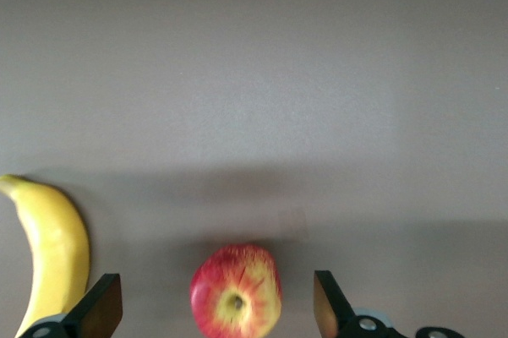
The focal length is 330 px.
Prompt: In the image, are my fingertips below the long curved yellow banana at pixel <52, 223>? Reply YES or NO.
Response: YES

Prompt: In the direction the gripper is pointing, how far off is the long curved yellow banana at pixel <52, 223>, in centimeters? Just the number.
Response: 10.3

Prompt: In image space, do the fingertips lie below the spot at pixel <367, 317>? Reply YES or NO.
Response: NO

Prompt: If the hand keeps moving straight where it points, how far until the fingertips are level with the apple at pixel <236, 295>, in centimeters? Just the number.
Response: 7.0

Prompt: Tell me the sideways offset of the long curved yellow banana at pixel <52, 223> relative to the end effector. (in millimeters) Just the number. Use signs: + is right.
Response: -144

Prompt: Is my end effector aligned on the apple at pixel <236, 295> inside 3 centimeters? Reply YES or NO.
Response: NO

